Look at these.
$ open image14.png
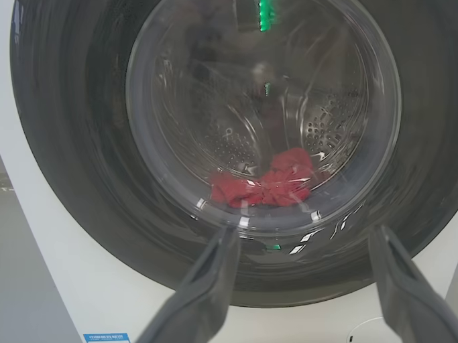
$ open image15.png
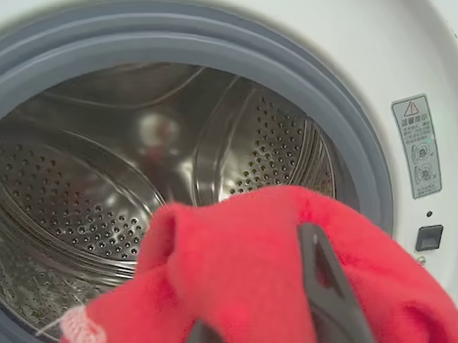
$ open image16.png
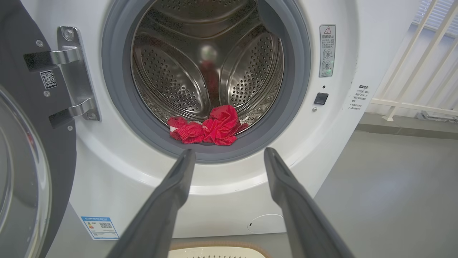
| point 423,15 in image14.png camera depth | 0.263 metres |
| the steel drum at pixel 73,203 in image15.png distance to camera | 0.573 metres |
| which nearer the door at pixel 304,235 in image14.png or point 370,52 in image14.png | Point 370,52 in image14.png |
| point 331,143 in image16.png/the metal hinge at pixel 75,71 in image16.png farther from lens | Point 331,143 in image16.png |
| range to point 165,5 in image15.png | 0.216 metres |
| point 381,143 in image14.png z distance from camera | 0.361 metres |
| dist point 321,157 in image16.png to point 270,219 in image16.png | 0.227 metres |
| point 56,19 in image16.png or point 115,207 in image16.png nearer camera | Point 56,19 in image16.png |
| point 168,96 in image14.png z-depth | 0.401 metres |
